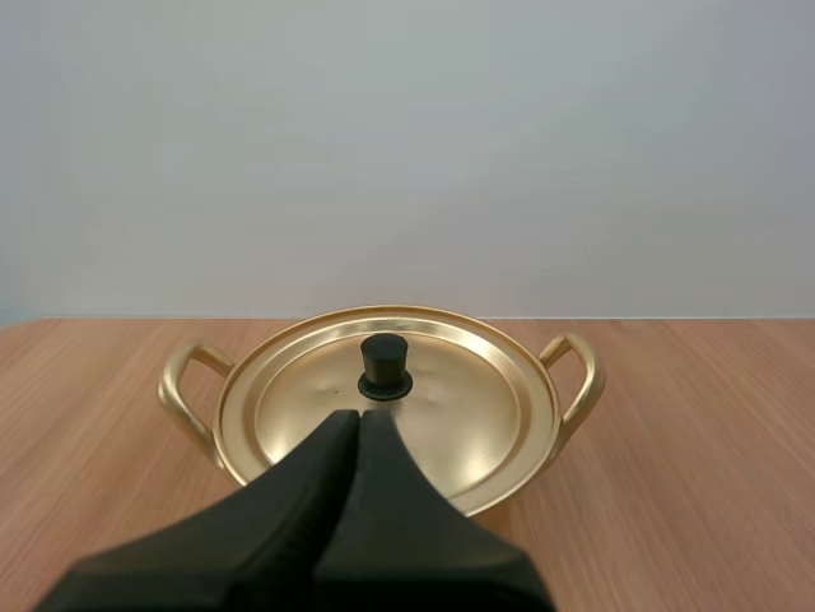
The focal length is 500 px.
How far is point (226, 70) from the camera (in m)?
0.34
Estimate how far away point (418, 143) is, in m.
0.37
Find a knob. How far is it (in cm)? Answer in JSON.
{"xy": [383, 367], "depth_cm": 23.3}
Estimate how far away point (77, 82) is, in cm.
34.4
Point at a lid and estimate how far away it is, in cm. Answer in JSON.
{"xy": [459, 402], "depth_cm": 24.6}
